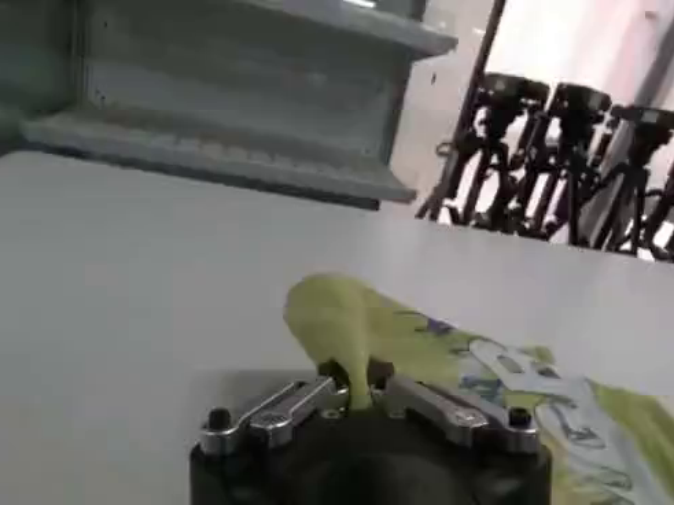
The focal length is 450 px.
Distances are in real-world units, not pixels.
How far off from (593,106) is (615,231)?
42.9 cm

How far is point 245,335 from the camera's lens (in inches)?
12.46

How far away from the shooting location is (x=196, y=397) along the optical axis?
25.0 centimetres

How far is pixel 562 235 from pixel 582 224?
2.92 inches

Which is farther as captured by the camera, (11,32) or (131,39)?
(131,39)

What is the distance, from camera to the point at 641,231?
1.49m

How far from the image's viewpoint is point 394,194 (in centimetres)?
114.7

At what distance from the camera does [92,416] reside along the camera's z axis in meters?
0.22

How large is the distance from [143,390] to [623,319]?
0.50m

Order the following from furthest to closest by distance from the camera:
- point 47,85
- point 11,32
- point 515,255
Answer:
point 47,85, point 11,32, point 515,255

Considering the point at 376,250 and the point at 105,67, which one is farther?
the point at 105,67

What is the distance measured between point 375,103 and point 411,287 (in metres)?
1.08

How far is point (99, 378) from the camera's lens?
24.7 cm

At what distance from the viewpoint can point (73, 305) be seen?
0.993 ft

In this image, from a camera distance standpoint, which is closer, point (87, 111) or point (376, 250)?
point (376, 250)

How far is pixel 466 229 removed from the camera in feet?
2.32

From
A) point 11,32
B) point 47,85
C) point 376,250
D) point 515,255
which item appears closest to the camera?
point 376,250

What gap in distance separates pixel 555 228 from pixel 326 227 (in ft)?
4.09

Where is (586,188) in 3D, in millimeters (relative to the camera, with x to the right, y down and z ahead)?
(846, -216, 1547)

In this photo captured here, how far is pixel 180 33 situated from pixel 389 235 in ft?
3.31

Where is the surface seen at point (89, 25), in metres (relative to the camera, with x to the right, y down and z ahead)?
(-0.663, -0.609, 1.199)

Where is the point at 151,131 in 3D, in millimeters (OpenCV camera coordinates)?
(-455, -298, 1103)

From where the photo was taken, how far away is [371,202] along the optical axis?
57.13 inches
